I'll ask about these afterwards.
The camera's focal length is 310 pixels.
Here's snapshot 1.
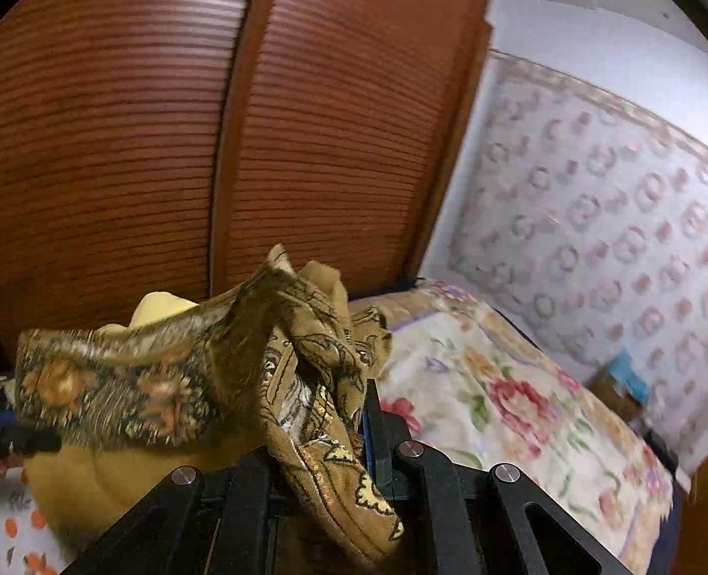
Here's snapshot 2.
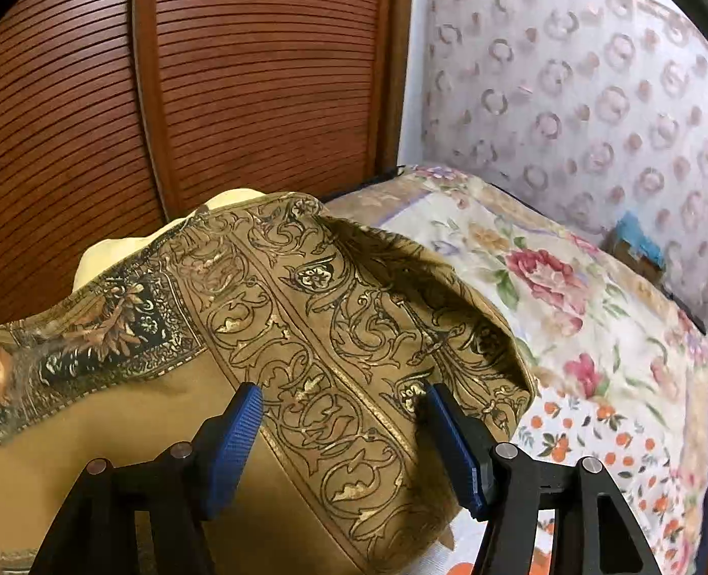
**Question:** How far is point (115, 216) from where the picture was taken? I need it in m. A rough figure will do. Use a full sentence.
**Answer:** From the look of it, point (115, 216) is 0.5 m from the camera.

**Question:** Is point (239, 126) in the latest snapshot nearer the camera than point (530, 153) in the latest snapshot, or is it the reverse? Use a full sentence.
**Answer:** Of the two, point (239, 126) in the latest snapshot and point (530, 153) in the latest snapshot, the one nearest the camera is point (239, 126) in the latest snapshot.

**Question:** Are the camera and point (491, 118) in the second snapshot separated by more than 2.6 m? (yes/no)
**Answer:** No

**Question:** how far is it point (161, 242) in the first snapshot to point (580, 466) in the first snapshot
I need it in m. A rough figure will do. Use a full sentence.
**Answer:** Between point (161, 242) in the first snapshot and point (580, 466) in the first snapshot, the distance is 1.3 m.

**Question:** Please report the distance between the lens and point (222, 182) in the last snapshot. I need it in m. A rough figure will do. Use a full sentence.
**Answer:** Point (222, 182) in the last snapshot appears at a camera distance of 0.7 m.

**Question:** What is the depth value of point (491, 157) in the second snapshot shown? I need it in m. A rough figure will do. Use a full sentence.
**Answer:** Looking through the camera, point (491, 157) in the second snapshot shown is about 1.4 m away.

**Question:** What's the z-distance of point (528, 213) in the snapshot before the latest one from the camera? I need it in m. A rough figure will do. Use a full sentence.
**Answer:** From the lens, point (528, 213) in the snapshot before the latest one is about 1.5 m away.

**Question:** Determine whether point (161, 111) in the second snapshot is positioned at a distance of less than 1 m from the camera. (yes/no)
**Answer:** Yes

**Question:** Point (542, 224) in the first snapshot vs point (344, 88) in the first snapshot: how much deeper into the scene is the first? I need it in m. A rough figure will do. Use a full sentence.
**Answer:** Point (542, 224) in the first snapshot sits deeper in the scene than point (344, 88) in the first snapshot, by 0.7 m.

